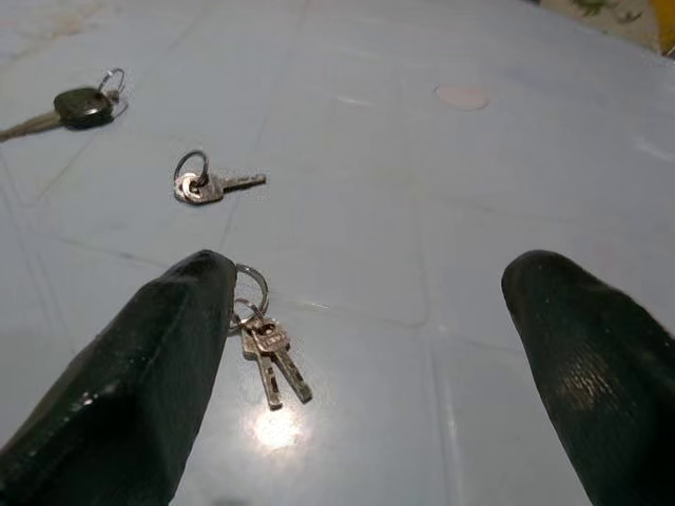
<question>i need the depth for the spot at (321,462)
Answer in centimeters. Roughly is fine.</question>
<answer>16 centimeters</answer>
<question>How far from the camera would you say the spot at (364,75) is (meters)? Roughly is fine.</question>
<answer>0.40 meters</answer>
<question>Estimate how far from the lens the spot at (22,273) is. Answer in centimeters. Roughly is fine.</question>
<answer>20 centimeters</answer>
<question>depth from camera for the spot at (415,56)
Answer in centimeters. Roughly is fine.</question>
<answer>45 centimeters</answer>
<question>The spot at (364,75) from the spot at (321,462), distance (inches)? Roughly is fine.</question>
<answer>14 inches</answer>
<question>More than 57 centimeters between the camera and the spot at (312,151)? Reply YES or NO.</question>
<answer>NO</answer>
